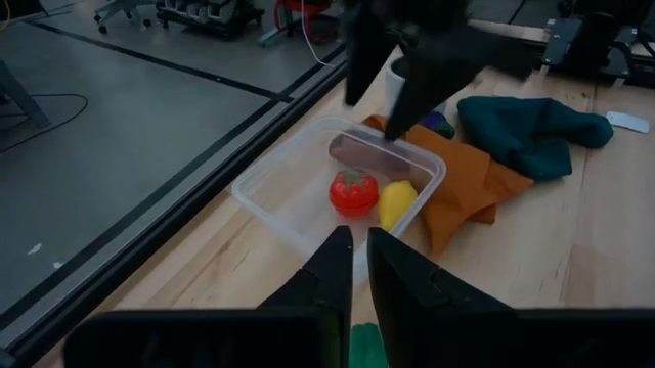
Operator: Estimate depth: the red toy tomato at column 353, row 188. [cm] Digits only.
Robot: 34.9
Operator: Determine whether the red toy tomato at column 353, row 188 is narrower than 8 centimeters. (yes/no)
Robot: yes
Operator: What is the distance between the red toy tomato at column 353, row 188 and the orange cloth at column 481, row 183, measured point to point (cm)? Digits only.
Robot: 13.3
